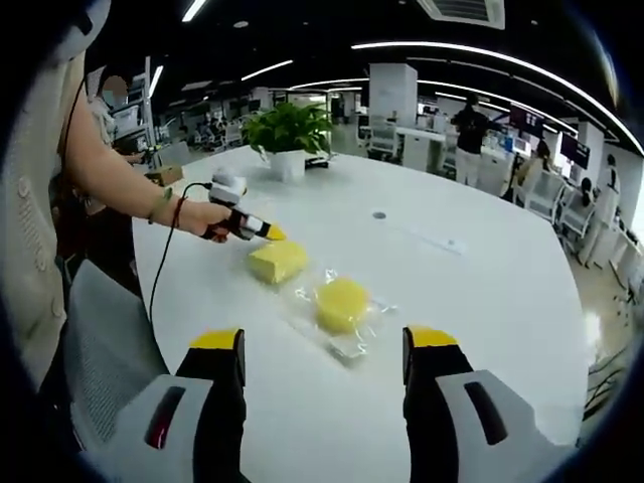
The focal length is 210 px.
<question>If someone denied that the potted plant is farther from the camera than the bagged yellow block near 278,261, would they be wrong or right?</question>
<answer>wrong</answer>
<question>Towing the bagged yellow block near 278,261 and the potted plant away from the lens together, is the bagged yellow block near 278,261 the trailing one?</question>
<answer>yes</answer>
